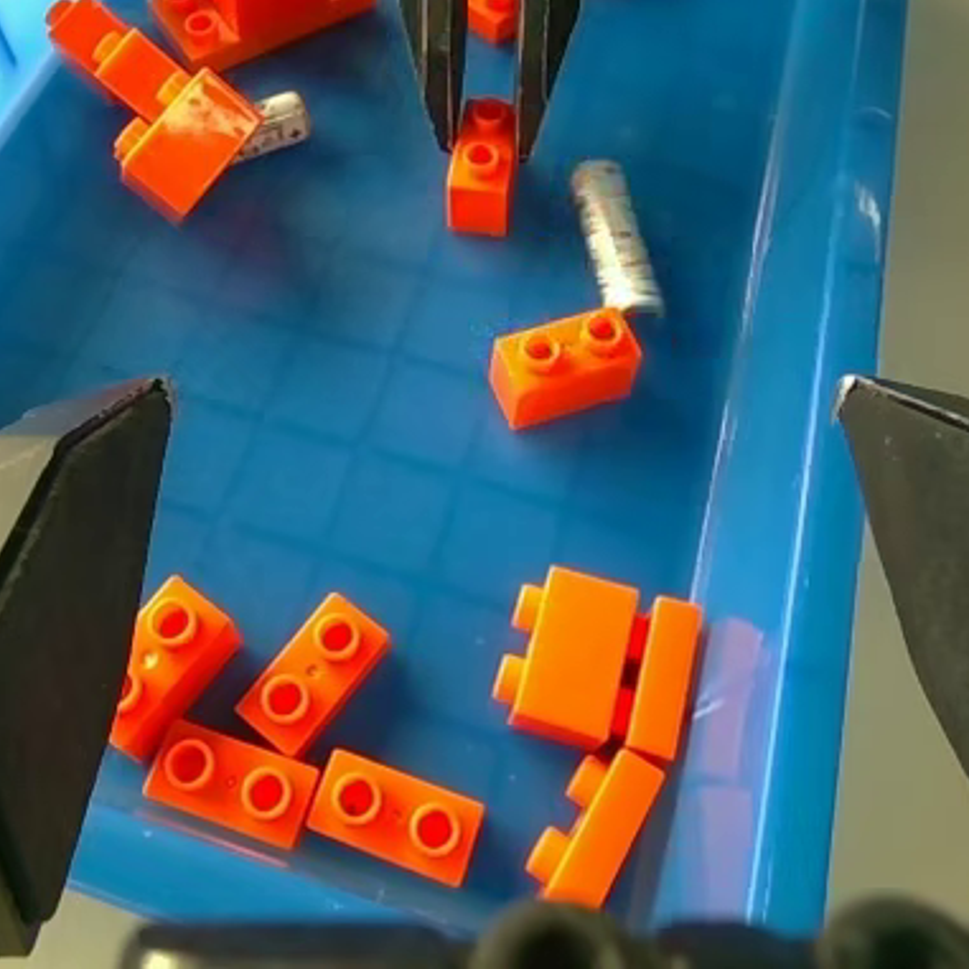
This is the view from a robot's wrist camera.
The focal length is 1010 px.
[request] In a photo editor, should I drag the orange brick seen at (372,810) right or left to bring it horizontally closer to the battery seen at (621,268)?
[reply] right
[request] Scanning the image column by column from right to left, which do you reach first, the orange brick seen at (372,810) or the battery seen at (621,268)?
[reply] the battery
